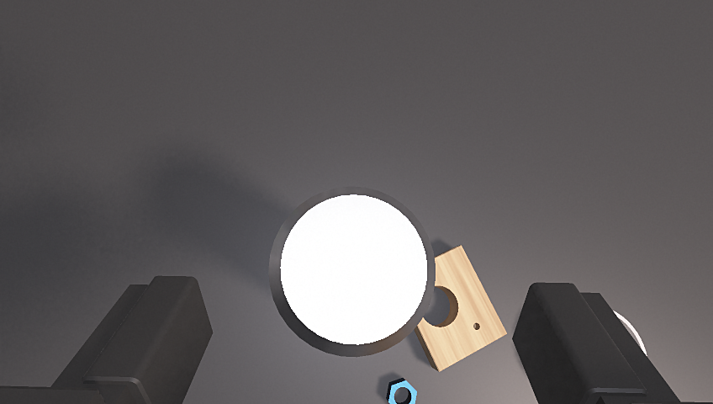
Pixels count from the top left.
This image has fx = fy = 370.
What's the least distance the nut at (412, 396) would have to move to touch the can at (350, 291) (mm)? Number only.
44
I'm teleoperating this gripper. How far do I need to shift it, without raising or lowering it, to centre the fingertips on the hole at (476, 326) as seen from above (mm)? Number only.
90
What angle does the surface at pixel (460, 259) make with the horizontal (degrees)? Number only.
0
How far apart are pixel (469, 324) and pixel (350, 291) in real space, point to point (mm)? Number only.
148
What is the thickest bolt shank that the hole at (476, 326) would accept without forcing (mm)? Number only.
4
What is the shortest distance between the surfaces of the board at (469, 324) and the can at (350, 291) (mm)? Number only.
11
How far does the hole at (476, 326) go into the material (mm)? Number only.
6
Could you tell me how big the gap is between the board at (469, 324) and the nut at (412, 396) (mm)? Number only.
17
